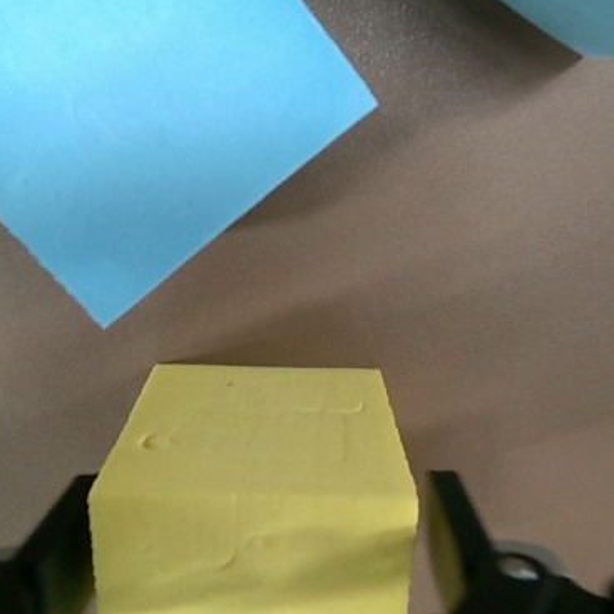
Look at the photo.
Prompt: If you read the image row by row starting at the top edge, which of the light blue block seen at x=102, y=54 or the yellow block seen at x=256, y=504 comes up first?
a: the yellow block
b: the light blue block
Response: b

Prompt: Suppose the image is rotated so its right edge becomes the top edge. Would the yellow block seen at x=256, y=504 be above or below the light blue block seen at x=102, y=54?
a: below
b: above
Response: b

Prompt: The arm must reach the yellow block seen at x=256, y=504, starting from the light blue block seen at x=102, y=54; which direction across the image is that, left or right?
a: right
b: left
Response: a

Prompt: Scanning the photo bottom row first and moving up, which gets encountered later, the yellow block seen at x=256, y=504 or the light blue block seen at x=102, y=54?
a: the light blue block
b: the yellow block
Response: a

